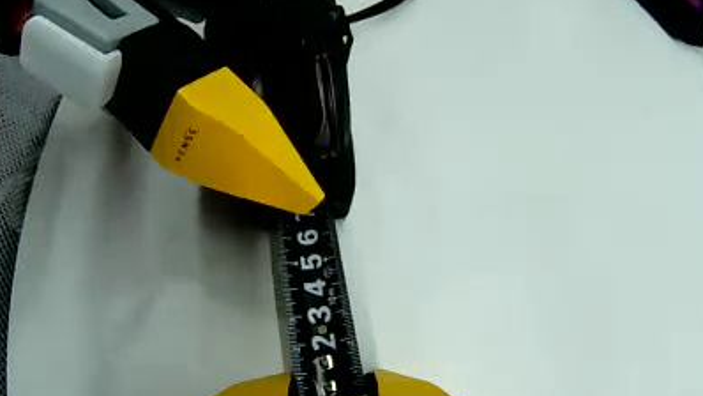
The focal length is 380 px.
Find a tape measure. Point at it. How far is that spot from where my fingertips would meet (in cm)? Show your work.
Where the fingertips would meet: at (344, 357), depth ≈ 12.5 cm
Tape measure: at (315, 312), depth ≈ 11.5 cm
Ahead = object depth - fingertip depth = 11.5 - 12.5 = -1.0 cm
Right of the fingertips ≈ -1.0 cm
Down from the fingertips ≈ -2.2 cm
Straight-line distance = √(ahead² + right² + down²) = √((-1.0)² + (-1.0)² + (-2.2)²) = 2.6 cm
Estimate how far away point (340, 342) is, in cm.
11.0
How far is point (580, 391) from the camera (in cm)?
11.0
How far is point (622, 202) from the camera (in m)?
0.15
